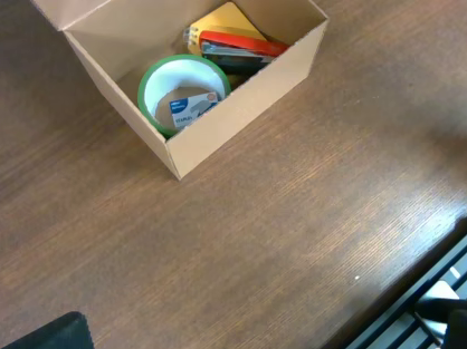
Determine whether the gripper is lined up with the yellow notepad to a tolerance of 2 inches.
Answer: no
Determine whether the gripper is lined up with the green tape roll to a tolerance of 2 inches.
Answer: no
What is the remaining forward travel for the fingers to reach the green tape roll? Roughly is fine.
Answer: About 13 inches along the axis.
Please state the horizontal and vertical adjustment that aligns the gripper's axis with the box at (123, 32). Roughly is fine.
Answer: Adjust 6 inches left and 3 inches up.
